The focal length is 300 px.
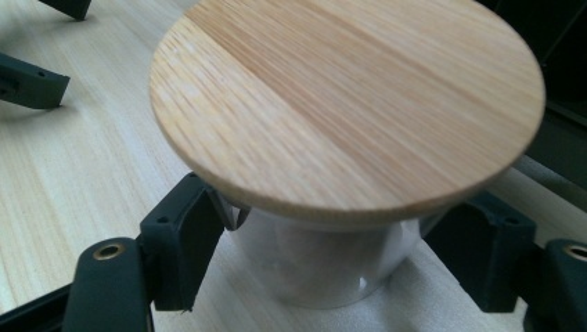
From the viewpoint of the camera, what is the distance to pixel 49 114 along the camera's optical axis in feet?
0.493

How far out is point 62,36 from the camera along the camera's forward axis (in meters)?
0.192

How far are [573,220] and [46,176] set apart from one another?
8.65 inches

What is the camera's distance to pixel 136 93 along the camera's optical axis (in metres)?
0.160

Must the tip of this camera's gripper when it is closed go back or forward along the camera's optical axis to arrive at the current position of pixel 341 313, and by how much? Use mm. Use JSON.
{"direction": "back", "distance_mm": 27}

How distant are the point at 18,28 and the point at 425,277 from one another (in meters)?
0.277

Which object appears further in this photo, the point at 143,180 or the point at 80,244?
the point at 143,180

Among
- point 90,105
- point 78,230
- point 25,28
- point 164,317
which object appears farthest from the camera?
point 25,28

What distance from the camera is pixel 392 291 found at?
0.103 metres

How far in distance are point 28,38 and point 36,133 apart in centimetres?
9.4

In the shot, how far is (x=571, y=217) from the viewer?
0.399 feet

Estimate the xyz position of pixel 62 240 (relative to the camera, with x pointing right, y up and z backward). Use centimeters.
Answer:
(-8.4, -2.7, -11.0)

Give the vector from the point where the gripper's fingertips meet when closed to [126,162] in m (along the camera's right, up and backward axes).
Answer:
(-0.082, 0.008, -0.020)

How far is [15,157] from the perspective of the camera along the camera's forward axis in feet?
0.440

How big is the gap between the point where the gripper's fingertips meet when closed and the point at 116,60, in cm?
14.7

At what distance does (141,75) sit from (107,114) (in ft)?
0.105

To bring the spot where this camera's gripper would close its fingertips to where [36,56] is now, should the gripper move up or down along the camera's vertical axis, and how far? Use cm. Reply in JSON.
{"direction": "up", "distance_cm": 7.3}

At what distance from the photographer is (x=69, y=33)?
19.4cm

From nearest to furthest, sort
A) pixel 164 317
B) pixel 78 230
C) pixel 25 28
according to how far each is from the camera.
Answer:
1. pixel 164 317
2. pixel 78 230
3. pixel 25 28

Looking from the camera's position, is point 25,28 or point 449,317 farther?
point 25,28

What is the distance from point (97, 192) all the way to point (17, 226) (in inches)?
1.15

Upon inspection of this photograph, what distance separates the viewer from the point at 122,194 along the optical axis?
0.401 feet

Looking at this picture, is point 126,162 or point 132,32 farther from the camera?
point 132,32

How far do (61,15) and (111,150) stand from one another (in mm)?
143

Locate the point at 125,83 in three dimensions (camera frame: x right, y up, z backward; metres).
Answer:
(-0.092, 0.045, -0.164)

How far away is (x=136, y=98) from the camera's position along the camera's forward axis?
0.157 m

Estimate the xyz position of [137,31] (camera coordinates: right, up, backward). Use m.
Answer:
(-0.102, 0.088, -0.195)
